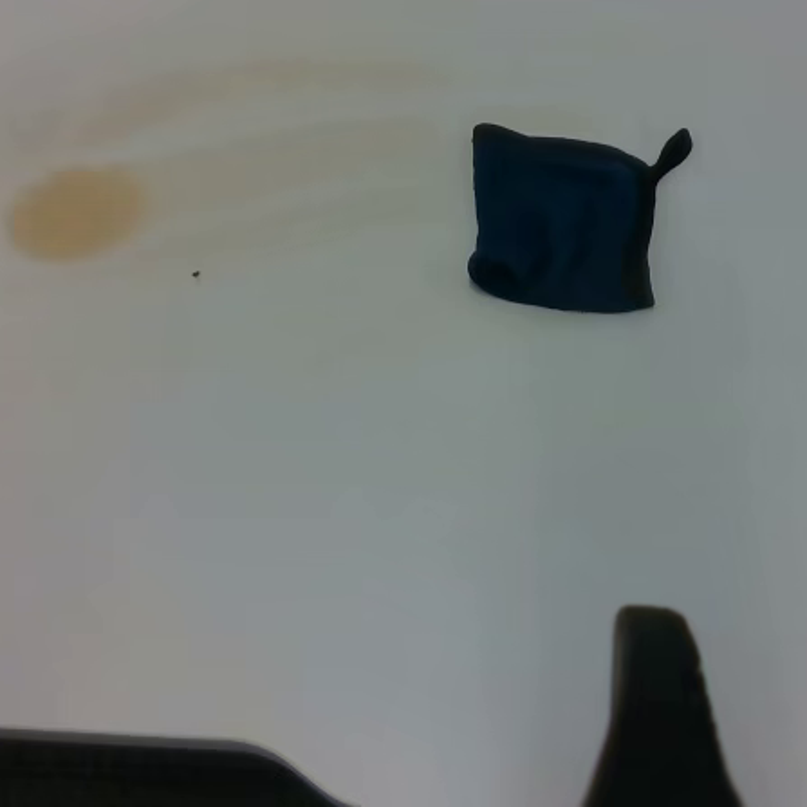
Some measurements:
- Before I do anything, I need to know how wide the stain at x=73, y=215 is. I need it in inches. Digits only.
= 3
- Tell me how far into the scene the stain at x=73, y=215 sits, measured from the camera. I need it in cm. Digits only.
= 62
